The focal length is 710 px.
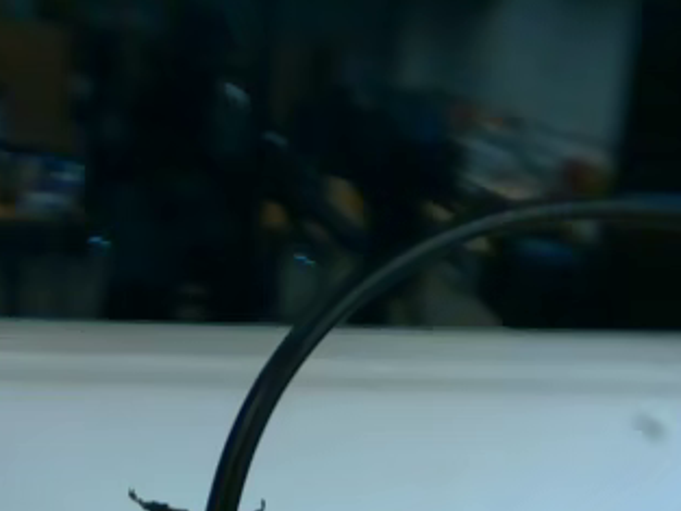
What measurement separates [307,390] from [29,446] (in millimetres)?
221

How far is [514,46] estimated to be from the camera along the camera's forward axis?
583 millimetres

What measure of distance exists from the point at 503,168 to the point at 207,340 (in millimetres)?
277

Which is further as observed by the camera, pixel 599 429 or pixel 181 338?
pixel 599 429

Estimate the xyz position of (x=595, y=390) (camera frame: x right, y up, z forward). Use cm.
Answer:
(20.1, -11.0, 60.0)

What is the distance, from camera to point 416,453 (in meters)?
0.581

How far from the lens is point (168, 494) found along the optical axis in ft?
1.787

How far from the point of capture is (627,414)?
61.1 cm

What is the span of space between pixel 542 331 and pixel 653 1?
264 mm

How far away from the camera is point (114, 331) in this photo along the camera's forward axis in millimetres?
527

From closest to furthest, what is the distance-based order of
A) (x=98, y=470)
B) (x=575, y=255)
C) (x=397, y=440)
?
(x=98, y=470)
(x=397, y=440)
(x=575, y=255)

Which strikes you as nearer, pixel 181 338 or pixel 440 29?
pixel 181 338

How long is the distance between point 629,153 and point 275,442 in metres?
0.363

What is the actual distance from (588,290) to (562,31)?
0.207 metres

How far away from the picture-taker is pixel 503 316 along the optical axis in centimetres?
61.2

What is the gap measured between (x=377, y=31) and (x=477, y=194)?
15.4 cm

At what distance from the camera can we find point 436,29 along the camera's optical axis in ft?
1.889

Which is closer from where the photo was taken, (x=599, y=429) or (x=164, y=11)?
(x=164, y=11)

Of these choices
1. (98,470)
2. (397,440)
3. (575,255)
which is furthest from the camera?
(575,255)

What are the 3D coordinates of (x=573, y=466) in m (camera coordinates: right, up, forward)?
(0.191, -0.177, 0.615)

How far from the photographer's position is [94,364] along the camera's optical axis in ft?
1.670

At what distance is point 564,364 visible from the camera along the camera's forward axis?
1.967 feet

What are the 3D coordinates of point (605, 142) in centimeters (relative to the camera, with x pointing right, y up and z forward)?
(20.5, 8.8, 60.3)
